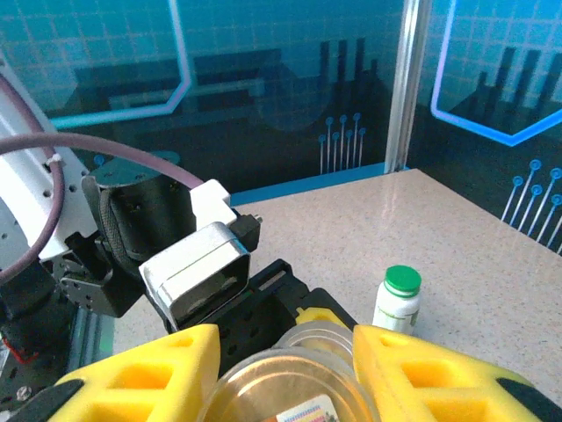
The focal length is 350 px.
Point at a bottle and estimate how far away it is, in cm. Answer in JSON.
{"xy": [397, 307], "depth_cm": 38.8}
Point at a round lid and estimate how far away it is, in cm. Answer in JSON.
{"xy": [400, 277], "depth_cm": 39.0}
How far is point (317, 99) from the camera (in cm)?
76.9
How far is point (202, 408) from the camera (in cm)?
7.0
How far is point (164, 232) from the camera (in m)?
0.23
